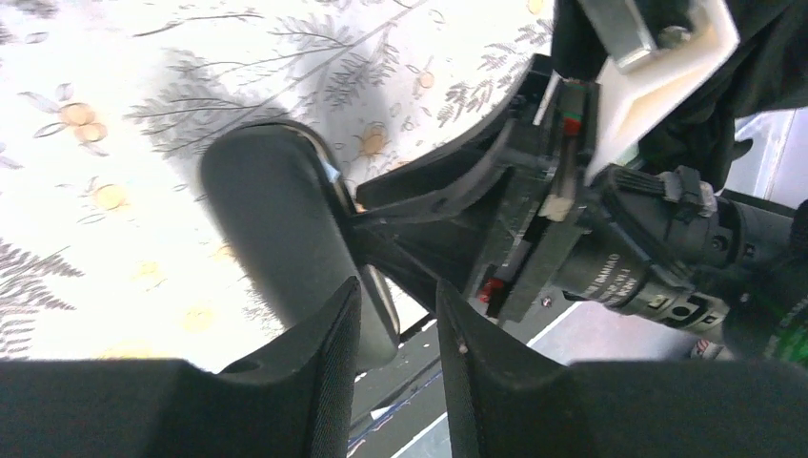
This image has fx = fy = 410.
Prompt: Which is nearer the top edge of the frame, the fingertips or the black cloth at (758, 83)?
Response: The black cloth at (758, 83) is closer to the top edge than the fingertips.

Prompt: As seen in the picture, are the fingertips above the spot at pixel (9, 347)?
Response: Yes.

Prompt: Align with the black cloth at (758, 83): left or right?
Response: Should be right.

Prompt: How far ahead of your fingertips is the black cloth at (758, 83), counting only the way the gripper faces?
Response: 19.8 centimeters more.

